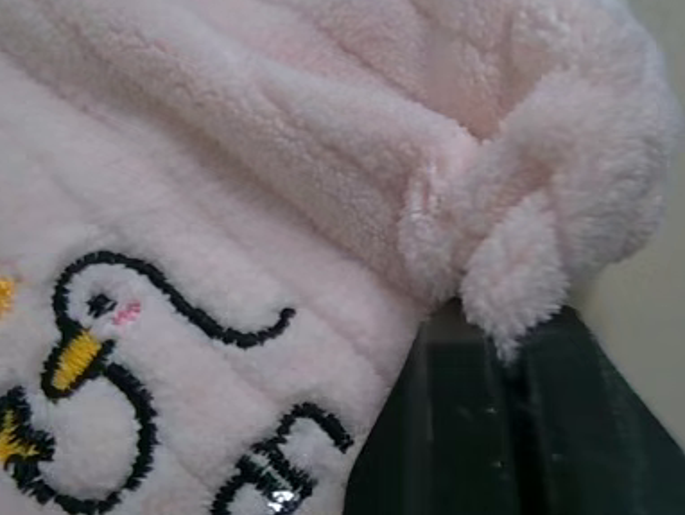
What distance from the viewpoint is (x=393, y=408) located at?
0.073m

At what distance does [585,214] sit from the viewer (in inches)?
3.29

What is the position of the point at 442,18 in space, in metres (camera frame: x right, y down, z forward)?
(0.015, -0.036, 0.106)

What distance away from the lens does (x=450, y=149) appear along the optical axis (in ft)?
0.310

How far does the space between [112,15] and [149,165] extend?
0.085ft

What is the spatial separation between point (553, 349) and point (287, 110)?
0.051 metres

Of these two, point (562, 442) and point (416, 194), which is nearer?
point (562, 442)

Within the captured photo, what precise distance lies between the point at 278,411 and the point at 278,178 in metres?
0.034

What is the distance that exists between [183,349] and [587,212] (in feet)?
0.185

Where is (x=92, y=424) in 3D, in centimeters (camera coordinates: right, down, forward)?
(-3.2, 2.2, 9.6)

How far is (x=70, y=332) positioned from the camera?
0.333 ft

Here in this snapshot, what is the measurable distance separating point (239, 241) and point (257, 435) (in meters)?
0.028

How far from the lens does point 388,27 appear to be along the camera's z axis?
0.108 metres

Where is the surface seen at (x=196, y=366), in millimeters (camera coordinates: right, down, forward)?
(-19, 15, 98)

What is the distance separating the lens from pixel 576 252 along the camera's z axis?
3.28 inches

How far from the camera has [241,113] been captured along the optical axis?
4.17 inches

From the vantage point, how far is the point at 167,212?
108 mm

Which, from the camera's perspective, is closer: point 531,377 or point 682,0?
point 531,377

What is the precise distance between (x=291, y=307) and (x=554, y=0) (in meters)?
0.060

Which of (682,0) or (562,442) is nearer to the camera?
(562,442)

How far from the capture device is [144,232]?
0.350 feet
